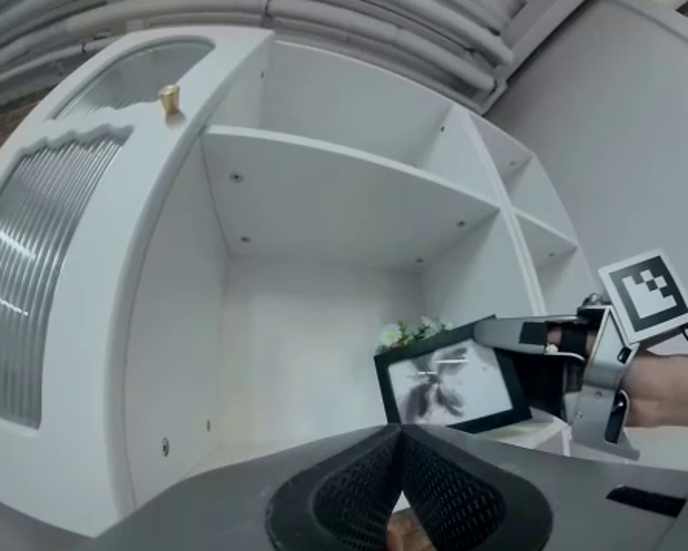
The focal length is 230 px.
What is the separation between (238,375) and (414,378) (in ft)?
0.88

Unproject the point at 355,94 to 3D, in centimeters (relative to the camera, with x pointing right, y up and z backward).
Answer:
(0.9, 38.1, -44.2)

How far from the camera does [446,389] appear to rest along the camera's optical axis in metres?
0.20

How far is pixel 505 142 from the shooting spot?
481mm

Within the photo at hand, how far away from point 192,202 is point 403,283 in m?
0.39

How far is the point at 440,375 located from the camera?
0.21 meters

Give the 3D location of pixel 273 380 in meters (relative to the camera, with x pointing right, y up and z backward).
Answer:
(-0.115, -0.161, -0.346)

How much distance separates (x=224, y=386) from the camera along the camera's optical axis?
32.6 centimetres

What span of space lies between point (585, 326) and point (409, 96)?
0.53 metres

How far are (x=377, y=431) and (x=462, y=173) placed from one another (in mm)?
455

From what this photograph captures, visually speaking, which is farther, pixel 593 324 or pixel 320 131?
pixel 320 131

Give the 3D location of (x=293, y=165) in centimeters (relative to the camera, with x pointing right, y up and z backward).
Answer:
(-5.7, 12.1, -25.5)

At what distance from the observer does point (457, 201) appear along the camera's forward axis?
0.30m

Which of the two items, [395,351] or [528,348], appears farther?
[395,351]

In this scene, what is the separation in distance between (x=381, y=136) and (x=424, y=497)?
0.63 meters

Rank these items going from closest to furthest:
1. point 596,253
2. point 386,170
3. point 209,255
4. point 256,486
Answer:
point 256,486
point 386,170
point 209,255
point 596,253

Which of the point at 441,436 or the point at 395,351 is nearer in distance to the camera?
the point at 441,436

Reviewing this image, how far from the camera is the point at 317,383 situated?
35.7 cm

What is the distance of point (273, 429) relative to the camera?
1.025 feet

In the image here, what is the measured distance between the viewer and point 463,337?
8.42 inches

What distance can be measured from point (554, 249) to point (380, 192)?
41.6cm

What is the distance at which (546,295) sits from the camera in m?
0.42

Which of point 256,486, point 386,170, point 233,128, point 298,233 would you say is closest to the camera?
point 256,486
